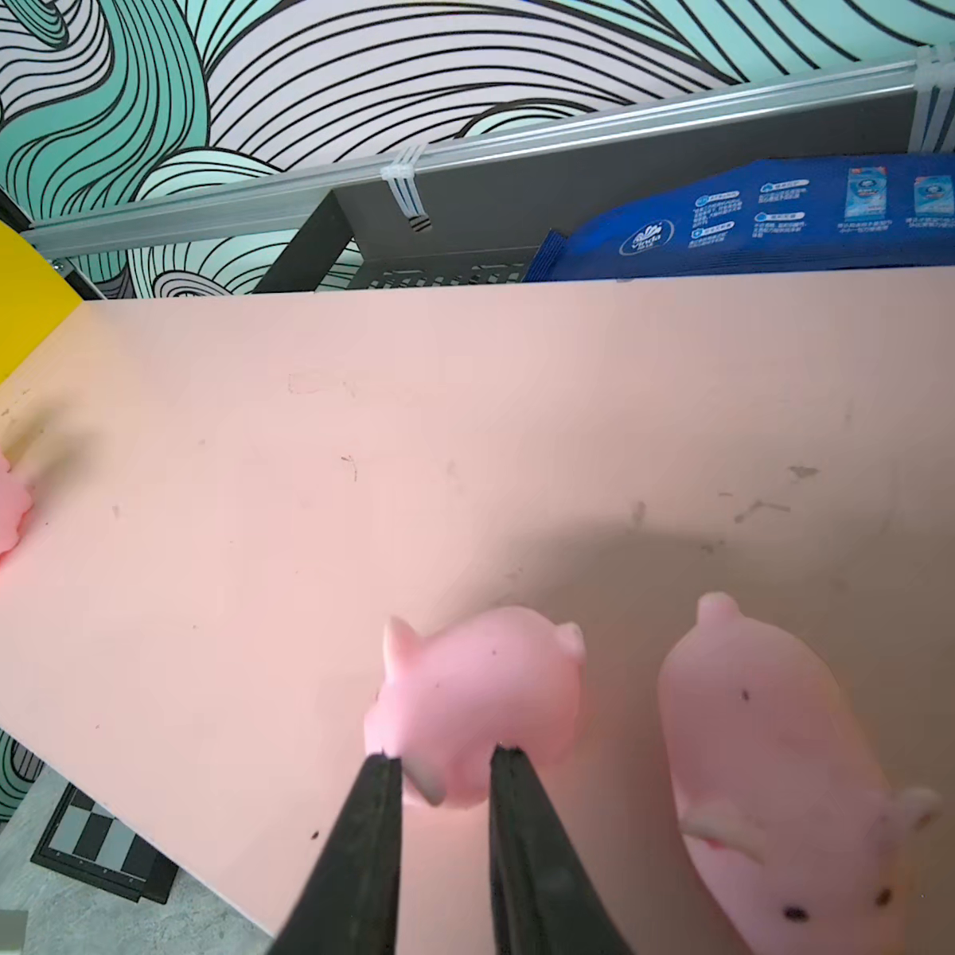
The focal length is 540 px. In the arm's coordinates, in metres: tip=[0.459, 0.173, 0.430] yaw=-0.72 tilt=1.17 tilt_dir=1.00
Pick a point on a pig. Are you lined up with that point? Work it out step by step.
Pig: at (483, 686)
Where the gripper would land if lowered straight down: (437, 776)
Error right in the image ≈ 0.011 m
Error up in the image ≈ 0.012 m
Image right, in the arm's axes = (cos(yaw), sin(yaw)) = (cos(-0.72), sin(-0.72)) = (0.752, -0.659)
Image up, in the arm's axes = (-sin(yaw), cos(yaw)) = (0.659, 0.752)
Move = error right · image right + error up · image up = 0.011 · (0.752, -0.659) + 0.012 · (0.659, 0.752) = (0.016, 0.002) m
Goal = tip + move = (0.459, 0.173) + (0.016, 0.002) = (0.475, 0.175) m
Length of the move = √(0.016² + 0.002²) = 0.016 m
Lined up (within 0.02 m)? 0.016 < 0.02, so yes
